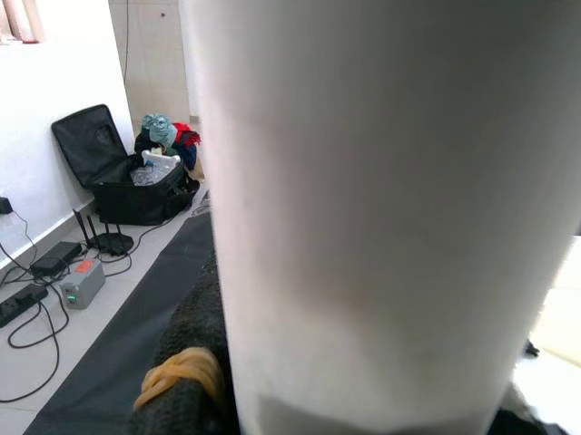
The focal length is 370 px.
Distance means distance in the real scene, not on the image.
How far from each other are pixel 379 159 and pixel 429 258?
0.02 metres

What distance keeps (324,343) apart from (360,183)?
1.12 inches

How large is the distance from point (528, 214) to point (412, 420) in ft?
0.14

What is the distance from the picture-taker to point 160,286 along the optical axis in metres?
0.36

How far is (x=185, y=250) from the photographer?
0.41m

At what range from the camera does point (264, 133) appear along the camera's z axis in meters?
0.05

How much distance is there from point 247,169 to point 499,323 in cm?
4.6

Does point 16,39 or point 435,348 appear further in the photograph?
point 16,39

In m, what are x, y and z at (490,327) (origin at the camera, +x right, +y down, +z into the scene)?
(0.032, 0.018, 0.058)

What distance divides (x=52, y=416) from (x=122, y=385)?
0.04 meters

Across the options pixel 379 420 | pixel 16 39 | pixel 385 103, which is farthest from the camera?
pixel 16 39

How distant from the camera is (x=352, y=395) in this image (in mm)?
65

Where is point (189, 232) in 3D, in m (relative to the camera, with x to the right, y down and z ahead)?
(-0.122, 0.022, 0.445)

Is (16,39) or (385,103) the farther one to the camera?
(16,39)

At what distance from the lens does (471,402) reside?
0.07 m

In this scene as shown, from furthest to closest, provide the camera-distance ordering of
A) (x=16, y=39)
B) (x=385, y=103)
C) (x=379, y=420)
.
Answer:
(x=16, y=39) > (x=379, y=420) > (x=385, y=103)

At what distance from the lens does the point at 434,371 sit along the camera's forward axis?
0.199 ft

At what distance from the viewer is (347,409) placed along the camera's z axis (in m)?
0.07

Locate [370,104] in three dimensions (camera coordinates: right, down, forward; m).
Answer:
(0.010, -0.014, 0.047)

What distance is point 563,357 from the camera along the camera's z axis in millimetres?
289

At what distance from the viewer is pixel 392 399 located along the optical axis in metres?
0.06

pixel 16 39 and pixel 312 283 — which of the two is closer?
pixel 312 283
